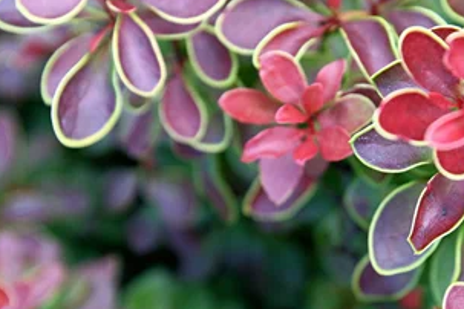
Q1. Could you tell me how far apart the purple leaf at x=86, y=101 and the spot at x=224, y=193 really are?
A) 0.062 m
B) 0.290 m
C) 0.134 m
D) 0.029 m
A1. A)

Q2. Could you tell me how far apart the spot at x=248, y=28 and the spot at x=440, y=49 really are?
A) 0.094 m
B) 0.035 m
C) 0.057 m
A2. C)

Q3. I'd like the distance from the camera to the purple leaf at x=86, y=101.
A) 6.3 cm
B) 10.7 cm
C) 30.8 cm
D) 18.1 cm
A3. C)

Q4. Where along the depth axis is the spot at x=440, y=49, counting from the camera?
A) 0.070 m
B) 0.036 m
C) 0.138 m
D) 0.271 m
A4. D)

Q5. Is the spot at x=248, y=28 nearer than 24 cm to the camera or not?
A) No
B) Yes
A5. A)

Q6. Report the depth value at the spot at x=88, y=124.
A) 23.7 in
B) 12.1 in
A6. B)

